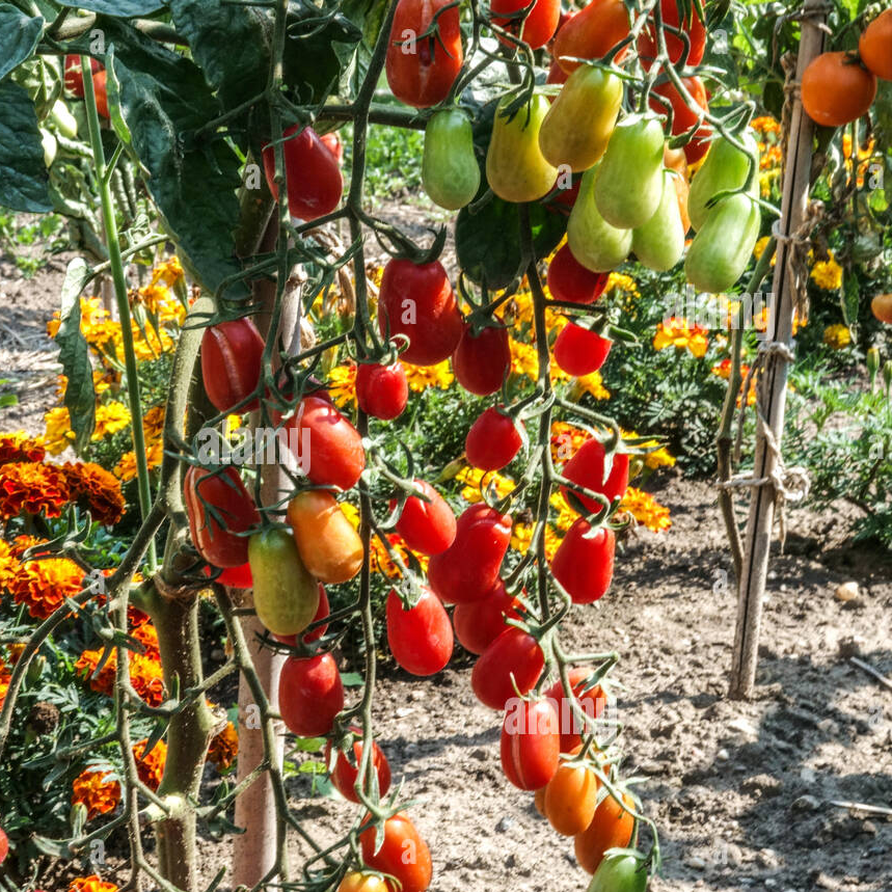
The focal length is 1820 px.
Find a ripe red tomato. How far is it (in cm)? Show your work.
Pixel: (420, 311)
Opposite edges: (398, 259), (439, 360)
Span in the image = √((439 - 398)² + (360 - 259)²) = 109 px
Physical span ≈ 5.4 cm
Distance from the camera = focal length × physical span / span in the image = 1820 × 5.4 / 109 = 90.2 cm
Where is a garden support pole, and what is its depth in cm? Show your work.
Pixel: (777, 362)
Opposite edges: (739, 697), (815, 0)
Span in the image = √((815 - 739)² + (697 - 0)²) = 701 px
Physical span ≈ 68.2 cm
Distance from the camera = focal length × physical span / span in the image = 1820 × 68.2 / 701 = 177.1 cm
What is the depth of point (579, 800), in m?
0.899
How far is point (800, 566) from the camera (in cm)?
213.6
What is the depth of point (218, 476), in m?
0.880
